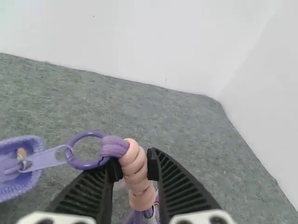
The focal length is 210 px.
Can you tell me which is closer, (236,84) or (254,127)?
(254,127)

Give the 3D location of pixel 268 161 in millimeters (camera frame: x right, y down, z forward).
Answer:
(290, 125, 536)

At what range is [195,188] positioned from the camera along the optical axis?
9.1 cm

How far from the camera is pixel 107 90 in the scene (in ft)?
1.615

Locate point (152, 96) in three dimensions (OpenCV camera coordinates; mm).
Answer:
(-3, -42, 556)

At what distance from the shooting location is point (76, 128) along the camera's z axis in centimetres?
36.3

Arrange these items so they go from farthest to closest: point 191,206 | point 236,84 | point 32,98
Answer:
point 236,84 → point 32,98 → point 191,206

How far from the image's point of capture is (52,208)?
7.6 cm

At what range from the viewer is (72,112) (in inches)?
15.39

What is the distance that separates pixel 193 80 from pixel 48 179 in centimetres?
51.1

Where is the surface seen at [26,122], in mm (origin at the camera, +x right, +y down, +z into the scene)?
(-201, 16, 333)

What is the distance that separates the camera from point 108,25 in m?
0.469

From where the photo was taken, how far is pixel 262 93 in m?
0.584

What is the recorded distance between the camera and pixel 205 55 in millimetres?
616

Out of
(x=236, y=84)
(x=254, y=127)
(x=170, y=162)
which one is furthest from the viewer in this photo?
(x=236, y=84)

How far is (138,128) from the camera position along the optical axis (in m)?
0.433

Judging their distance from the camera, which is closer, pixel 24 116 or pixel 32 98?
pixel 24 116

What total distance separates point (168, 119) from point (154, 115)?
0.036 meters

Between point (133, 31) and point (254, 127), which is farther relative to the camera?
point (254, 127)

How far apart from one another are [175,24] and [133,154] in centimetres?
48.0

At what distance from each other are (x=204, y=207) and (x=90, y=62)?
0.492 m

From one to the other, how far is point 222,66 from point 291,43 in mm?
190

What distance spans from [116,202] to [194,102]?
0.411 meters
